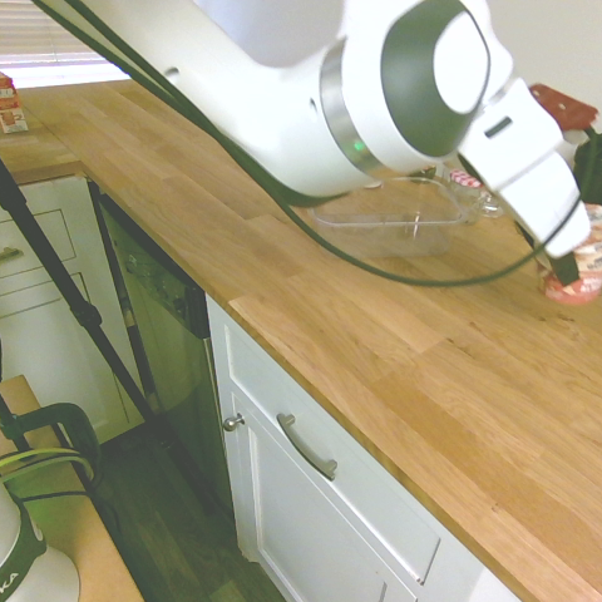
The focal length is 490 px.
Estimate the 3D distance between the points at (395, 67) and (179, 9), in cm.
14.0
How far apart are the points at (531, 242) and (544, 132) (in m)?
0.20
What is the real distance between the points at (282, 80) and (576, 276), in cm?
33.1
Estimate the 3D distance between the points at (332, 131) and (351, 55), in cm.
4.4
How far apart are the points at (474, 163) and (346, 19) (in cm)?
13.2
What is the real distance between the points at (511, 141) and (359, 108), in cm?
12.6
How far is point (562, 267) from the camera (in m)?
0.47
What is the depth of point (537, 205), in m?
0.36
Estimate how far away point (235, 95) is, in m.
0.34
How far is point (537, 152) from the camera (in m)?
0.35
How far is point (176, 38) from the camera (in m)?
0.30
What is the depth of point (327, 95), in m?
0.30
